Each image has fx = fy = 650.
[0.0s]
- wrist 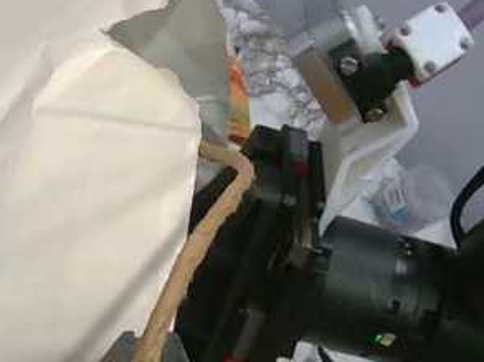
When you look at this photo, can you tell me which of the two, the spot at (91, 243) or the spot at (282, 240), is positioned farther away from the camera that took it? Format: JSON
{"result": "spot at (282, 240)"}

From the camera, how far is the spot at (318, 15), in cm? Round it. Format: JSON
{"result_cm": 22}

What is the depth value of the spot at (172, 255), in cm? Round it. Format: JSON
{"result_cm": 16}

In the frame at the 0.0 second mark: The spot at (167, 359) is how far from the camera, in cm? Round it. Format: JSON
{"result_cm": 12}

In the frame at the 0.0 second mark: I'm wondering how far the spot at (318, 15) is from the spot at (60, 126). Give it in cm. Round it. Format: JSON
{"result_cm": 9}

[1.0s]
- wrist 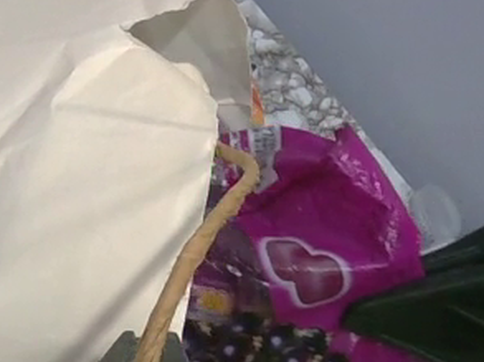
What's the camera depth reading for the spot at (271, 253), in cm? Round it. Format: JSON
{"result_cm": 23}

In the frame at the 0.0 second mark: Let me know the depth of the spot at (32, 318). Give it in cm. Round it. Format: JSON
{"result_cm": 15}

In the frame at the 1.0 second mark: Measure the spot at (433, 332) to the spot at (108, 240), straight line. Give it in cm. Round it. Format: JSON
{"result_cm": 14}

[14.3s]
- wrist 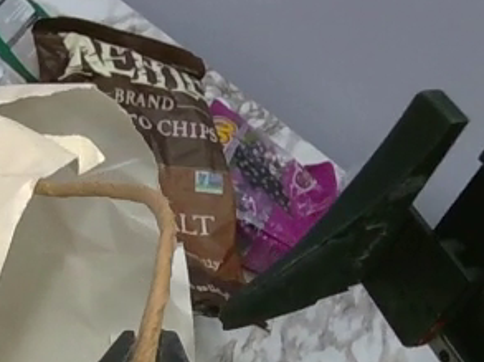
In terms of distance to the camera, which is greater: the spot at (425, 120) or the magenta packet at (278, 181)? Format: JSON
{"result": "magenta packet at (278, 181)"}

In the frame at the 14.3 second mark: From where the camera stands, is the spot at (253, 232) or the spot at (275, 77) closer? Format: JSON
{"result": "spot at (253, 232)"}

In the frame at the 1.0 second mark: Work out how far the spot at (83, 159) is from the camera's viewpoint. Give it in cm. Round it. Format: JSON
{"result_cm": 17}

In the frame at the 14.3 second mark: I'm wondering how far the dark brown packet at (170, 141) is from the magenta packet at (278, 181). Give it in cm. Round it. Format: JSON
{"result_cm": 11}

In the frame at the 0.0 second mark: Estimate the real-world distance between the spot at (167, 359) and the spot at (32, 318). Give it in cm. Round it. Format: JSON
{"result_cm": 5}

